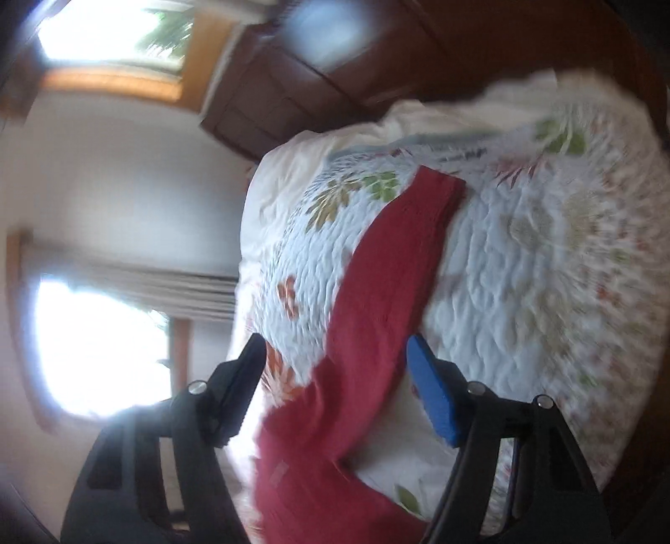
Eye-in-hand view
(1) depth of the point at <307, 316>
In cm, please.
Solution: 41.9
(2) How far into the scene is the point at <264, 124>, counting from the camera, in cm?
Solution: 93.8
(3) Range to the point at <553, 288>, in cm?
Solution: 14.3
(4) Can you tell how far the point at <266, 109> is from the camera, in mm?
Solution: 815
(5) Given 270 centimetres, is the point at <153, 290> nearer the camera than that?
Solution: Yes.
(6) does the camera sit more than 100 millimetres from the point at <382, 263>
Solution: Yes.
